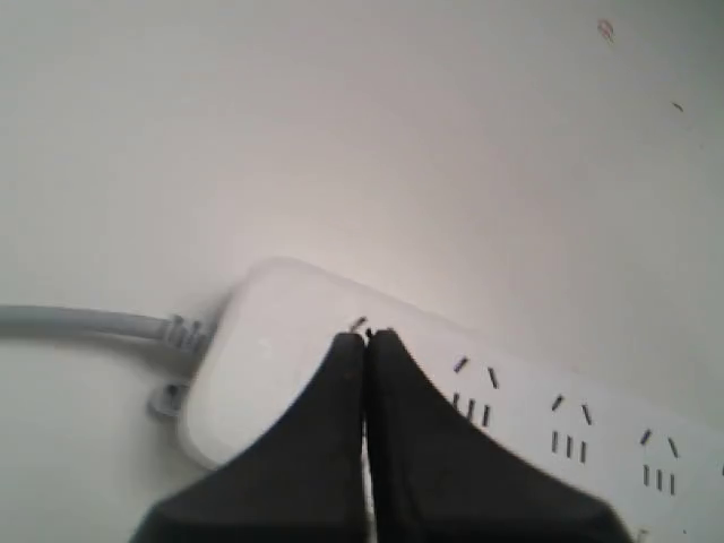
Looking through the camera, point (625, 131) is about 33cm away.
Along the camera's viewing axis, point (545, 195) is 29cm out.
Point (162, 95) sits 23cm from the camera.
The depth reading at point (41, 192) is 20cm.
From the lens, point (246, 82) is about 25cm away.
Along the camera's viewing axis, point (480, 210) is 27cm out.
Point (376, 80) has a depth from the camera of 28cm.
